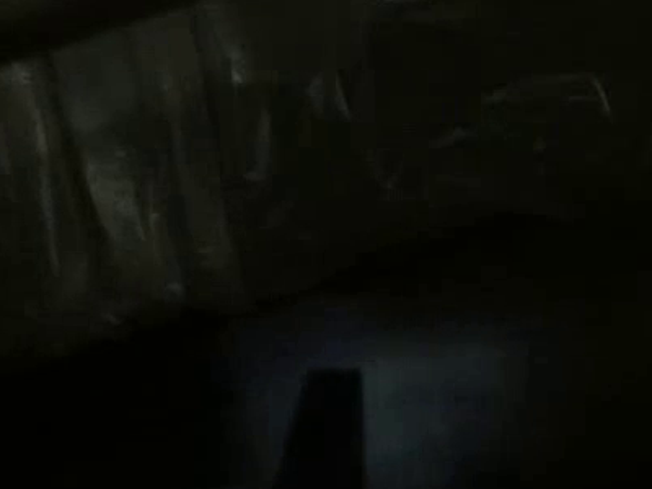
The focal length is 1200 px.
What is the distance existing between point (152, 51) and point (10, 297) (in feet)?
0.366

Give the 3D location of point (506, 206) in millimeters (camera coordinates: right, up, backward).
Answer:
(73, 15, -476)

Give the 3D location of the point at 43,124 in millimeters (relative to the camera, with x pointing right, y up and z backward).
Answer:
(-110, 47, -488)

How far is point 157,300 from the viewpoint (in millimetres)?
506

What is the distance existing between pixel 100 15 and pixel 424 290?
37.4 cm

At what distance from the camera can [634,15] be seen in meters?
0.465

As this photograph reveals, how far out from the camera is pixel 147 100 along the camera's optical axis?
49.1 cm

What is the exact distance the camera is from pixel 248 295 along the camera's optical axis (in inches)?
19.59

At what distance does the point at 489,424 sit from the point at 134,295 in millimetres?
156

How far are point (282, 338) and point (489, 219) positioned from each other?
0.321ft

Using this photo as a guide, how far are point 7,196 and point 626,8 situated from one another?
0.253m

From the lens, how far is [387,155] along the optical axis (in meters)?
0.480

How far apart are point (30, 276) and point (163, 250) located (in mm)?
52

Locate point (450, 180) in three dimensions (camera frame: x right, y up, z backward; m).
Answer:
(0.051, 0.026, -0.478)

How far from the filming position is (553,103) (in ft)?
1.543

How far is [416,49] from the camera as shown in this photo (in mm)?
478

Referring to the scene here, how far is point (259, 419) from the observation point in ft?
1.610

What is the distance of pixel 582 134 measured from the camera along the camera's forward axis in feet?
1.539
